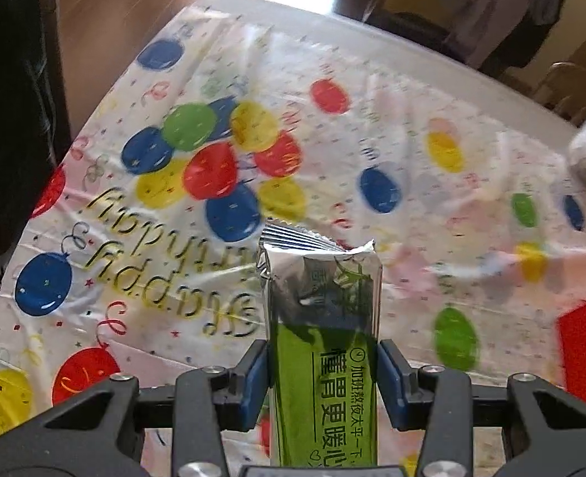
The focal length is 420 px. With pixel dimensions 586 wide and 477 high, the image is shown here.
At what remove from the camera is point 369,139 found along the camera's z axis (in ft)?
1.24

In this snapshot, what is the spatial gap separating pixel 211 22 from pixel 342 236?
279 mm

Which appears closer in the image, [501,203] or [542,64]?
[501,203]

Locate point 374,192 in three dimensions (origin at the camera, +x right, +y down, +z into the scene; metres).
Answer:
(0.068, -0.039, 0.348)

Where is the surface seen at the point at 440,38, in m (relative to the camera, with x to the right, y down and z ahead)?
(0.688, -0.960, 1.743)

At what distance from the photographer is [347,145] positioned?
1.202 ft

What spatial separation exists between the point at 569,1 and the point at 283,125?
210.5 cm

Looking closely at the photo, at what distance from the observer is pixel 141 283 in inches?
10.09

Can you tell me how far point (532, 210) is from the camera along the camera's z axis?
405mm

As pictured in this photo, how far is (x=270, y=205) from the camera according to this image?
313 millimetres

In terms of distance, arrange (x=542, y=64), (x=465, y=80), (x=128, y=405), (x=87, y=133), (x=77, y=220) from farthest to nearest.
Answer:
(x=542, y=64) → (x=465, y=80) → (x=87, y=133) → (x=77, y=220) → (x=128, y=405)

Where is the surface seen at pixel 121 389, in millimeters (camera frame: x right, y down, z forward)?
(-40, 34, 86)

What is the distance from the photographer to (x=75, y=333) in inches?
9.03

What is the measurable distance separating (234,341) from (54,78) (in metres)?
0.49

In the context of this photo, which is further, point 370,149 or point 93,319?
point 370,149

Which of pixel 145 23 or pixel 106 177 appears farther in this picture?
pixel 145 23

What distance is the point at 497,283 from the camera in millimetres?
339

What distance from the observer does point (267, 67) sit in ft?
1.28

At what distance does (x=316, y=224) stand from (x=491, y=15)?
5.669 feet

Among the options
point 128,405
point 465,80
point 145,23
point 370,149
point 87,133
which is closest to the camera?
point 128,405

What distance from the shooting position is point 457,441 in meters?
0.07

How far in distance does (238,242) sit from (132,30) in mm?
1676

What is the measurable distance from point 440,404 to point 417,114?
39.3 cm
